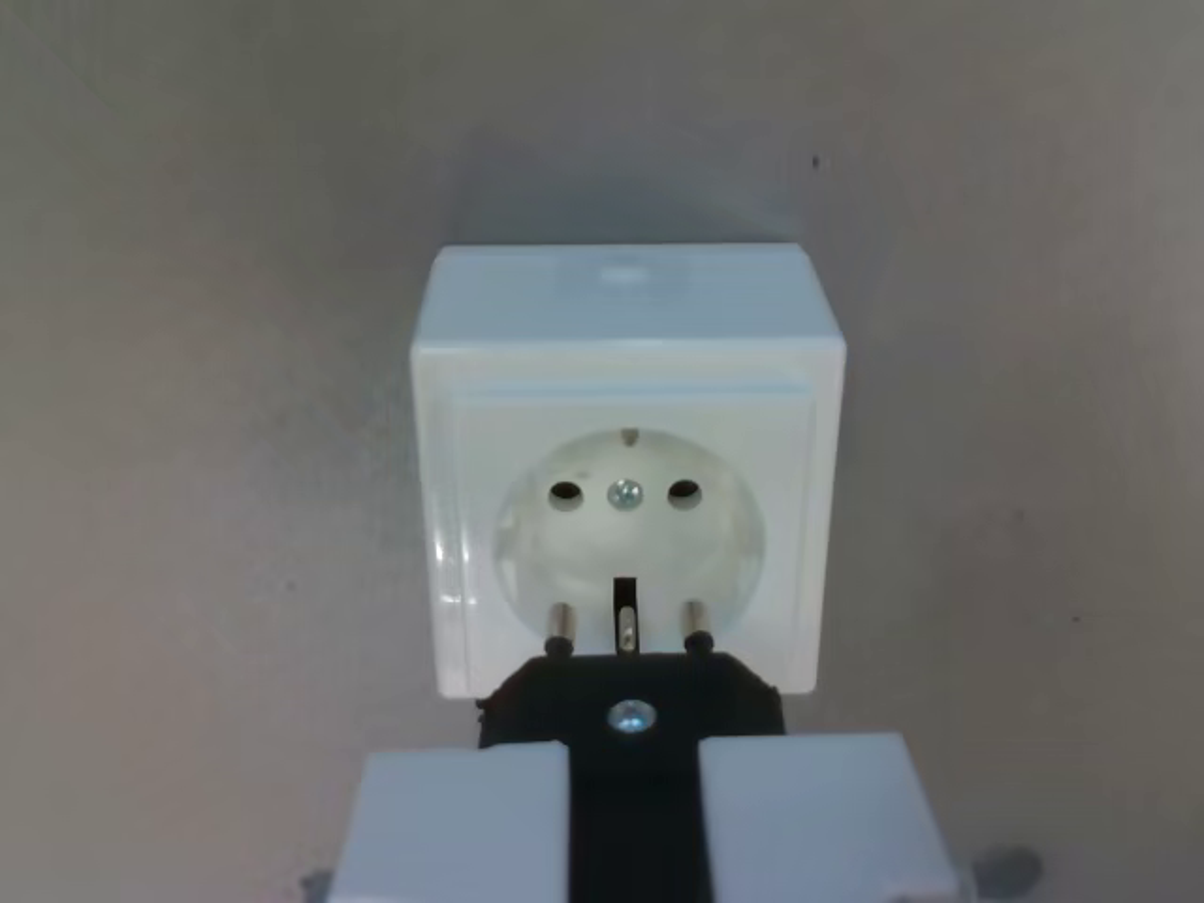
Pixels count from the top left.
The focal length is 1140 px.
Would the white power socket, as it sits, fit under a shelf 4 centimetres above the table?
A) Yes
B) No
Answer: B
